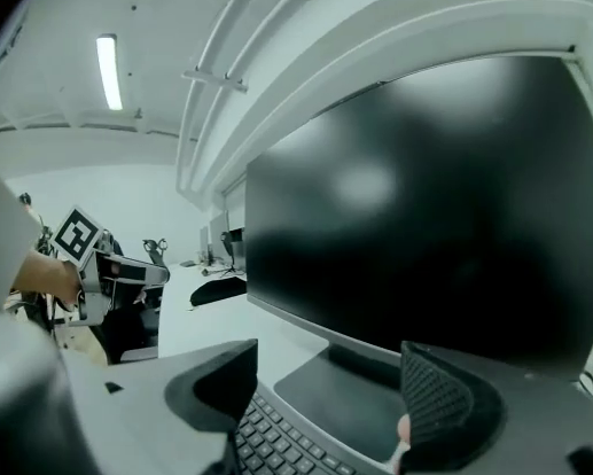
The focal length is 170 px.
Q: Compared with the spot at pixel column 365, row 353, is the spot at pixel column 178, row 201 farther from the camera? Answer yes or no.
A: Yes.
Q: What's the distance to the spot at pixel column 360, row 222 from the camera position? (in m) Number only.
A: 0.183
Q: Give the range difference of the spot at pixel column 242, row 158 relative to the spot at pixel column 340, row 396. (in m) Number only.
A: 1.452
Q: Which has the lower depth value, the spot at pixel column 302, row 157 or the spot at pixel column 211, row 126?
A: spot at pixel column 302, row 157
